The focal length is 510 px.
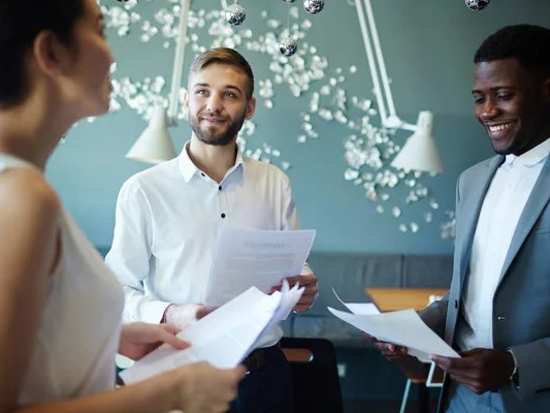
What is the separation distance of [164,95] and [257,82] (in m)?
0.71

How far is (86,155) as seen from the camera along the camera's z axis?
3.93m

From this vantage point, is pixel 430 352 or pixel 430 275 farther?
pixel 430 275

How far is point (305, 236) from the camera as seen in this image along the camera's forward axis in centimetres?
143

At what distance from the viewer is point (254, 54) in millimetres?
3856

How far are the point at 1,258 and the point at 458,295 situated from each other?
1346 millimetres

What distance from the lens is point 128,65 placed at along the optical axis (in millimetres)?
3858

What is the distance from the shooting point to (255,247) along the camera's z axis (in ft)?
4.55

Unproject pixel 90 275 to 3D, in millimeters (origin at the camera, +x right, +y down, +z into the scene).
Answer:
(-249, 92, 699)

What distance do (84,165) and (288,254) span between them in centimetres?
293

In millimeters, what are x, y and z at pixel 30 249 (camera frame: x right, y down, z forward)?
(-269, 47, 573)

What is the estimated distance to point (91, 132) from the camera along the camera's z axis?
3.91 m

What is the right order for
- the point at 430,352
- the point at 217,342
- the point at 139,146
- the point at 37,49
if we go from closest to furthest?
the point at 37,49
the point at 217,342
the point at 430,352
the point at 139,146

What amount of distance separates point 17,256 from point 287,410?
1392 millimetres

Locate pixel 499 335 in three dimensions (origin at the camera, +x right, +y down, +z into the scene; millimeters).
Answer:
(622, 356, 1410)

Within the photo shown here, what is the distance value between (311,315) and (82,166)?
207cm

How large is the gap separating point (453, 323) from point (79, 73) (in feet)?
4.30

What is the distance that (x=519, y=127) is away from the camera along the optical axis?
4.93 ft

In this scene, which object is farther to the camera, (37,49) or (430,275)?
(430,275)

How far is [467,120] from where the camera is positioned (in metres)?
3.94

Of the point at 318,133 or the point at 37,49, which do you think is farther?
the point at 318,133

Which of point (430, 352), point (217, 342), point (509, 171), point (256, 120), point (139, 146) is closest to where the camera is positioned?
point (217, 342)

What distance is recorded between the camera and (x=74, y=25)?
0.71 meters
